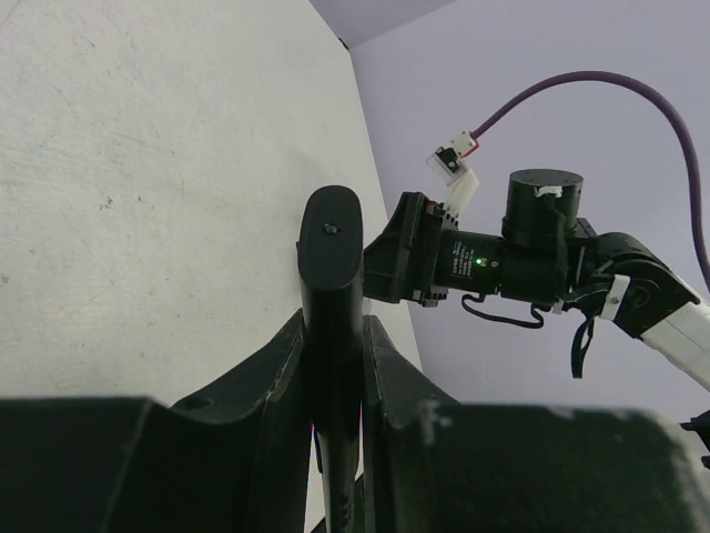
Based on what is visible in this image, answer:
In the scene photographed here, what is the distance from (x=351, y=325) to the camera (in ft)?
0.310

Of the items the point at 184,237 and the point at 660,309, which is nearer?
the point at 184,237

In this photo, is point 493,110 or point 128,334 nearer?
point 128,334

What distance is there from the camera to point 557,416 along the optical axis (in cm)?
3.3

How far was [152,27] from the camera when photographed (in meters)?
0.333

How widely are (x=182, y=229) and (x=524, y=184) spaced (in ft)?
0.861

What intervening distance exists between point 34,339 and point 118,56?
200 mm

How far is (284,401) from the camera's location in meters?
0.078

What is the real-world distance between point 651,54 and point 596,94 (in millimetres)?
100

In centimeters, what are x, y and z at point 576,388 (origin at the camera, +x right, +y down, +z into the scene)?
(38.7, 20.2, 75.0)

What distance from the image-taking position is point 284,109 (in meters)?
0.528

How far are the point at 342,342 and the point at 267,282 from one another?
0.313 meters

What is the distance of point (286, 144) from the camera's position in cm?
50.8

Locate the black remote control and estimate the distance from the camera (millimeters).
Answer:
[331, 261], 90 millimeters

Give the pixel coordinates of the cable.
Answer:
[605, 76]

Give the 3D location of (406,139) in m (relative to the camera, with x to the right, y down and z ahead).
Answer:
(0.108, -0.266, 0.878)

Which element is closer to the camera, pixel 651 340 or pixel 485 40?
pixel 651 340

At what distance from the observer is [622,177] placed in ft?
2.414

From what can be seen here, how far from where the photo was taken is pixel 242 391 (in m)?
0.080
